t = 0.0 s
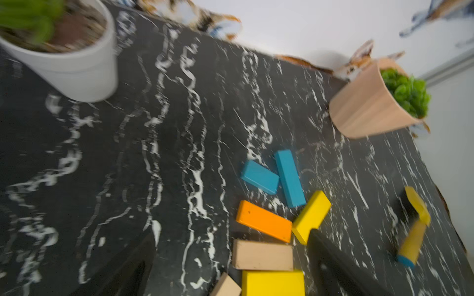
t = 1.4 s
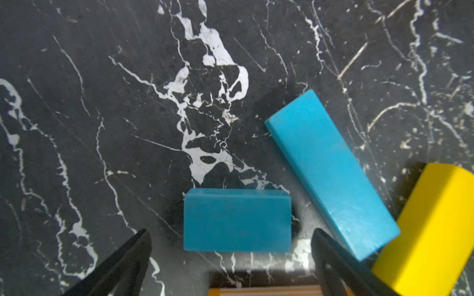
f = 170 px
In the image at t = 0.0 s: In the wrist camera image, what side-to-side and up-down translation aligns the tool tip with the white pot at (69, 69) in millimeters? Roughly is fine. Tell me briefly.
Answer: Approximately 155 mm to the left and 76 mm up.
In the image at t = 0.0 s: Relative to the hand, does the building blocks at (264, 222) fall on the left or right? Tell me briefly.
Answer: Right, that's it.
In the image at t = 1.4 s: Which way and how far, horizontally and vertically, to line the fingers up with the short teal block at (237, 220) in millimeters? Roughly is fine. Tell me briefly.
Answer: The offset is 3 mm to the right and 12 mm up.
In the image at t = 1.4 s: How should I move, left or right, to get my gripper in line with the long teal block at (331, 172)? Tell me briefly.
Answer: From what I can see, right.
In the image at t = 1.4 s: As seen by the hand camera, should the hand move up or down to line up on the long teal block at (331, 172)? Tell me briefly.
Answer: Shift up, then it points at the long teal block at (331, 172).
